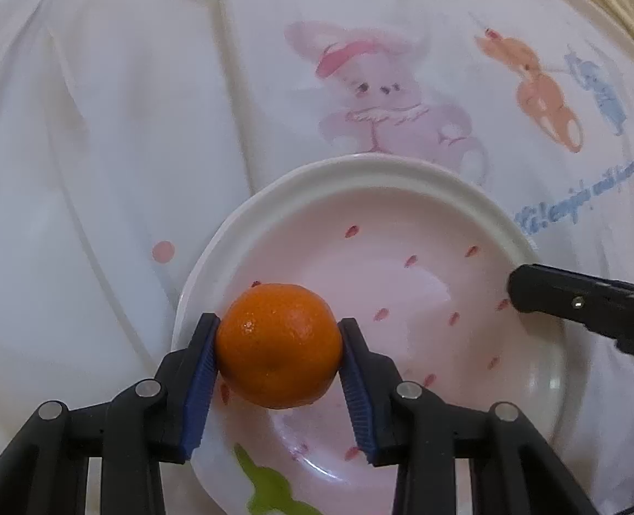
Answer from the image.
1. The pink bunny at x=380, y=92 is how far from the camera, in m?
about 0.196 meters
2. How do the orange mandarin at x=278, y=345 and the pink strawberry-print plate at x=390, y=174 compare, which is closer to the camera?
the orange mandarin
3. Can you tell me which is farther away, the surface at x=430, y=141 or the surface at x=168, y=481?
the surface at x=430, y=141
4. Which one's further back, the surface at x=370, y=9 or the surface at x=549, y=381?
the surface at x=370, y=9
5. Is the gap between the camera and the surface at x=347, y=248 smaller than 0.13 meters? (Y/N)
N
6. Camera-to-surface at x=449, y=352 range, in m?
about 0.165 meters
